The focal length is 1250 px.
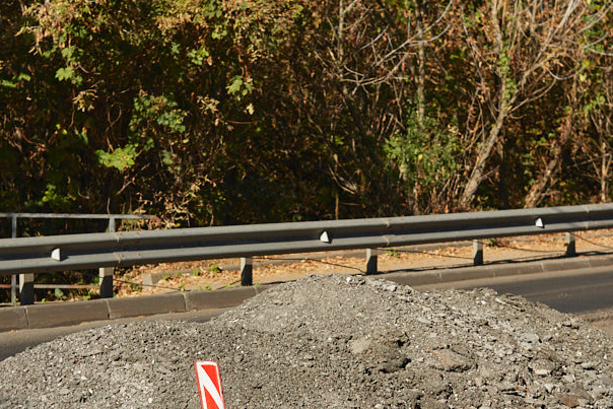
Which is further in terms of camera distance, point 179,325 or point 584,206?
point 584,206

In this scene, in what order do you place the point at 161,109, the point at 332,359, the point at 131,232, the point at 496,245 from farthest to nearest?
1. the point at 496,245
2. the point at 161,109
3. the point at 131,232
4. the point at 332,359

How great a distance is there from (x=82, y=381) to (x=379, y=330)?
2075mm

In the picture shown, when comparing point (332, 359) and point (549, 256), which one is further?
point (549, 256)

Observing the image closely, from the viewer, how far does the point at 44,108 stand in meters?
17.8

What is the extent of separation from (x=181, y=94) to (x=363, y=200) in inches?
180

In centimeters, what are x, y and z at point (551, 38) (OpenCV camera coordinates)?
(419, -284, 2146)

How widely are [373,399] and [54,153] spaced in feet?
38.4

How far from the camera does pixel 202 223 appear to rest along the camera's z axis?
63.9ft

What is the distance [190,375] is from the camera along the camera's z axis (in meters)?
7.30

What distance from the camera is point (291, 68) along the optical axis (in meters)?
20.6

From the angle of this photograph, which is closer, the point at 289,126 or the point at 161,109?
the point at 161,109

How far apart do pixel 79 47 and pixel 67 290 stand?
3.38 m

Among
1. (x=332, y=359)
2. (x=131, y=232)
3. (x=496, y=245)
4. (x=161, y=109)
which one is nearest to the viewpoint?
(x=332, y=359)

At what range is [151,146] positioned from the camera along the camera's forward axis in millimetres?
18223

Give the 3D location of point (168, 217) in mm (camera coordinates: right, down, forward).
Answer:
(-2060, 201, 18831)

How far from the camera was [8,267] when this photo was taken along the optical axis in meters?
13.2

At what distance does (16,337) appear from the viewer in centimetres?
1202

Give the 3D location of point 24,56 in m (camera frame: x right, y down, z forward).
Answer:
(-3.81, -2.00, 17.21)

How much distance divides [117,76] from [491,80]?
7614 mm

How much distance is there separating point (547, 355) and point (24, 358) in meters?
3.46

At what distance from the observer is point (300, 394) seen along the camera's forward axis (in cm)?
727

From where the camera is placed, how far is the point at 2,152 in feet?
61.2
